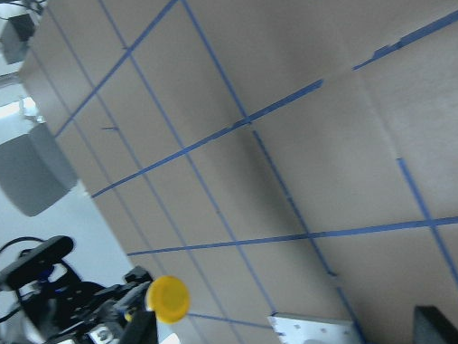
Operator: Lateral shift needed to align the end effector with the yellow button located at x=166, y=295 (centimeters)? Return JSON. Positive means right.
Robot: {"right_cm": -9.7}
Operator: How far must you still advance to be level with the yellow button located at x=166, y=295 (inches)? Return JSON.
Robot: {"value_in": 9.6}
